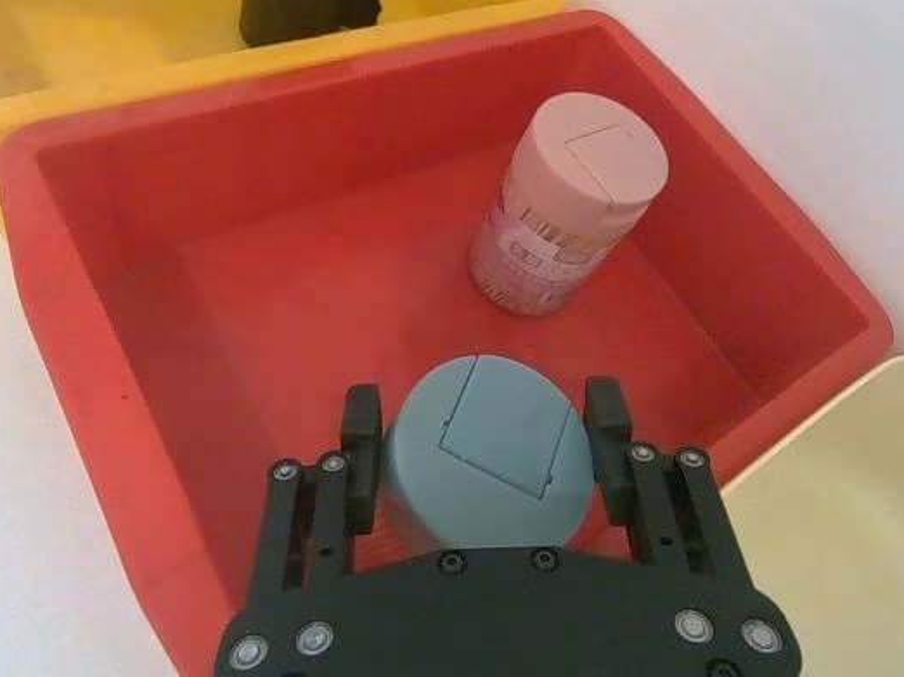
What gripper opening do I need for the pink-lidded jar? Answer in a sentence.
The estimated width of the pink-lidded jar is 2 inches.
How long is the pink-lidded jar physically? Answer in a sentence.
Tip to tip, the pink-lidded jar measures about 3 inches.
